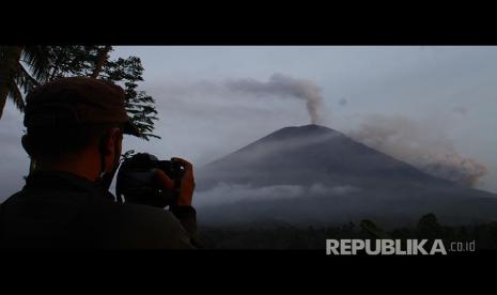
> Quick check: width of the camera?
0.5 feet
> Depth reading at the camera?
4.5 feet
> From where this photo was taken, how far away is the cap?
4.2 feet
